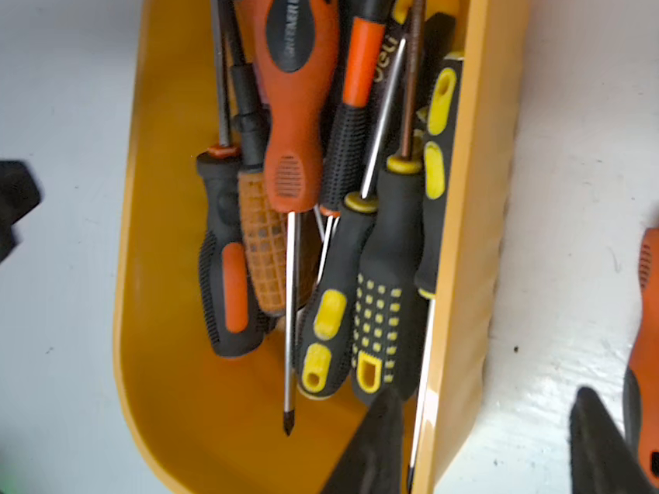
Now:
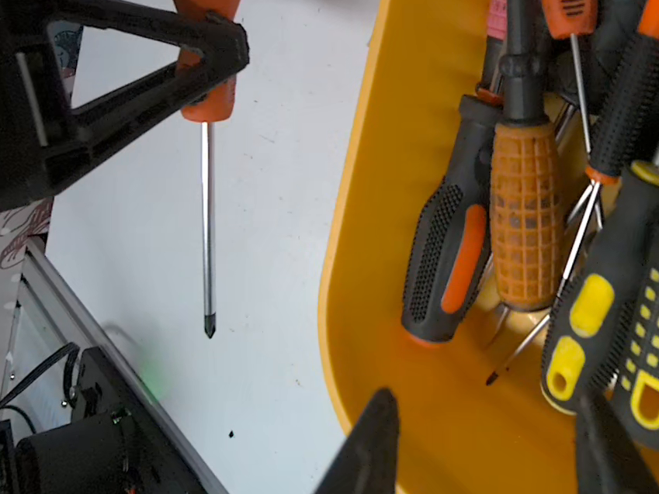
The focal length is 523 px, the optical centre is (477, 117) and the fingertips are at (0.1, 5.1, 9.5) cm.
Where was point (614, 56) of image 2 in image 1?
[328, 116]
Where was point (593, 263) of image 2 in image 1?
[327, 281]
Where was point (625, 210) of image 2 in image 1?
[346, 234]
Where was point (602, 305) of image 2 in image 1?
[338, 312]
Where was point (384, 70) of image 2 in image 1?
[146, 137]
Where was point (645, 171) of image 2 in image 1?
[354, 201]
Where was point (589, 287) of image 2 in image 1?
[326, 301]
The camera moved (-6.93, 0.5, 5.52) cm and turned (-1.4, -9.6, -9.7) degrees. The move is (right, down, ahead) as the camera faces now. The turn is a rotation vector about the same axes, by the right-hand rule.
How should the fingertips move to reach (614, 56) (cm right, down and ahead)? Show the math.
Match in image 1: (328, 116)
Lens distortion: small
Without the rotation = (328, 116) rotated by (1.4, 9.6, 9.7) degrees = (422, 86)
Disparity in x = 422 − 614 = -192 px
Pixels from centre = 422 − 477 = -55 px
Depth = (focal length × move right − pixels from centre × move ahead) ÷ disparity = (523 × (-6.93) − (-55) × 5.52) ÷ (-192) = (-3624.39 − (-303.6)) ÷ (-192) = -3320.79 ÷ (-192) = 17.3 cm
Right of the camera = (x − centre x) × depth ÷ focal length = (614 − 477) × 17.3 ÷ 523 = 4.5 cm
Down from the camera = (y − centre y) × depth ÷ focal length = (56 − 117) × 17.3 ÷ 523 = -2.0 cm
Offset = (right, down, depth) − fingertips = (4.5, -2.0, 17.3) − (0.1, 5.1, 9.5) = (4.4, -7.1, 7.8) cm
Between the fingers? no
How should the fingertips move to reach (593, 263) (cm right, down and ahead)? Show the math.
Match in image 1: (327, 281)
Lens distortion: small
Without the rotation = (327, 281) rotated by (1.4, 9.6, 9.7) degrees = (396, 242)
Disparity in x = 396 − 593 = -197 px
Pixels from centre = 396 − 477 = -81 px
Depth = (focal length × move right − pixels from centre × move ahead) ÷ disparity = (523 × (-6.93) − (-81) × 5.52) ÷ (-197) = (-3624.39 − (-447.12)) ÷ (-197) = -3177.27 ÷ (-197) = 16.1 cm
Right of the camera ≈ 3.6 cm
Down from the camera ≈ 4.2 cm
Offset = (right, down, depth) − fingertips = (3.6, 4.2, 16.1) − (0.1, 5.1, 9.5) = (3.5, -0.9, 6.6) cm
Between the fingers? no
